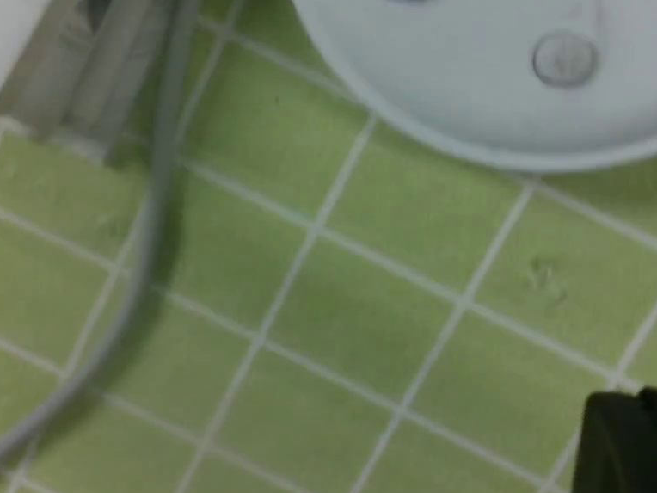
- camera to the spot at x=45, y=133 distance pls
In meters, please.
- about 0.200 meters
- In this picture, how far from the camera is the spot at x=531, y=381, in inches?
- about 8.7 inches
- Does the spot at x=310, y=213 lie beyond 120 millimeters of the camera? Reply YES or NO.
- YES
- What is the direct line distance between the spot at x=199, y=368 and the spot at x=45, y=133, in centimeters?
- about 8.0 centimeters
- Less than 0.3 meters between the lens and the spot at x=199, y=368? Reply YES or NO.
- YES
